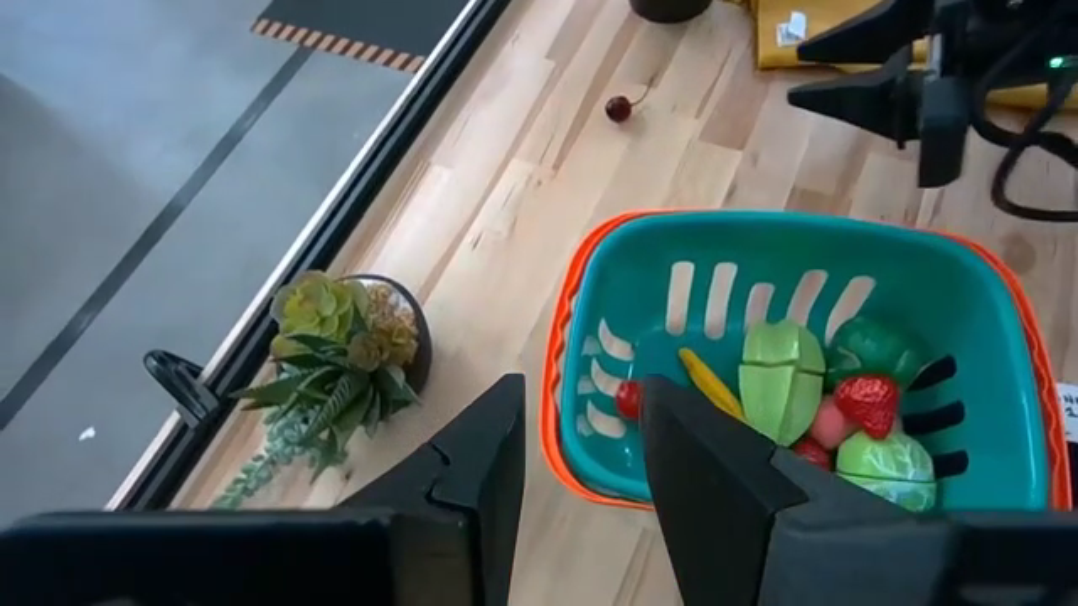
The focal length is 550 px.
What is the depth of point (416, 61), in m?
1.78
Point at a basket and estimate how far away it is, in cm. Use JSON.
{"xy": [679, 276], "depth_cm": 36.3}
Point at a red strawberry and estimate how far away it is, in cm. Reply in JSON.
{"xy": [866, 394], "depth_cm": 30.1}
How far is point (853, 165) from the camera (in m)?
0.42
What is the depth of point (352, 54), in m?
1.85
